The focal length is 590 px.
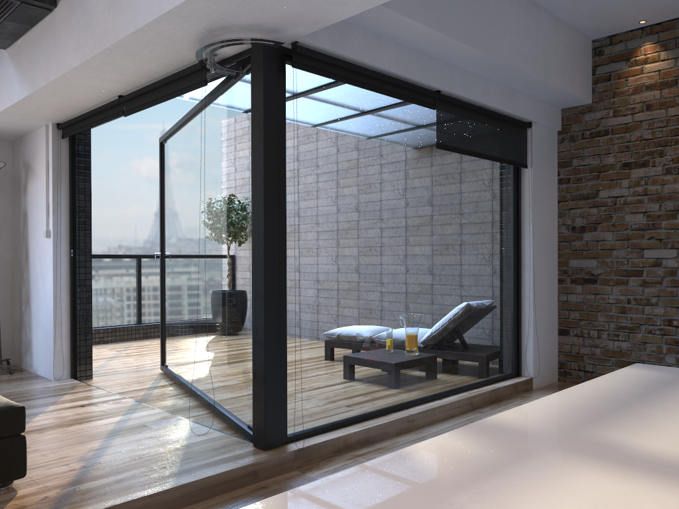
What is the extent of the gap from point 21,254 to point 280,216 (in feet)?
11.0

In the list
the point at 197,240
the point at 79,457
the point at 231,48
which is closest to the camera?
the point at 79,457

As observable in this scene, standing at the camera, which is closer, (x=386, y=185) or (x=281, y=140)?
(x=281, y=140)

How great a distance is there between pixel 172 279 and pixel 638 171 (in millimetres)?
3807

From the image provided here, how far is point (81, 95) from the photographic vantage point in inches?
154

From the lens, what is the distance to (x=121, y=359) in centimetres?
588

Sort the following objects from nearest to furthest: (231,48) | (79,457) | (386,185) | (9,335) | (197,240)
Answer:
(79,457) → (231,48) → (386,185) → (197,240) → (9,335)

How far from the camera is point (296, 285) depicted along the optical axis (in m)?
3.13

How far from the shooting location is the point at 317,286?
10.6 feet

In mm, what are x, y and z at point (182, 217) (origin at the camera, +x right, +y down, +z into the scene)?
(-1205, -358, 4519)

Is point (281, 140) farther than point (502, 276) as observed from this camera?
No

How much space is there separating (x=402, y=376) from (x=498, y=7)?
8.03ft

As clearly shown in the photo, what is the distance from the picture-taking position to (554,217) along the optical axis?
5.00 meters

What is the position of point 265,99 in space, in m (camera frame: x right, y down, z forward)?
(-0.37, -0.82, 2.93)

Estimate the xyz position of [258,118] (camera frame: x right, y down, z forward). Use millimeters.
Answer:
(-408, -726, 2951)

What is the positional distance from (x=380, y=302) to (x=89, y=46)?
2184 millimetres

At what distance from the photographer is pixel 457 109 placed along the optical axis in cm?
403

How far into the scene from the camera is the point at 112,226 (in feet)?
133

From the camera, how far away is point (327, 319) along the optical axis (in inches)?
130

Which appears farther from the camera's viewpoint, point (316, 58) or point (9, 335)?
point (9, 335)

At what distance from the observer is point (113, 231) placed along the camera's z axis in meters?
40.7

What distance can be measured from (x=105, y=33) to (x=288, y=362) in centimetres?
195

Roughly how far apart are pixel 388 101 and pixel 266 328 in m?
1.66
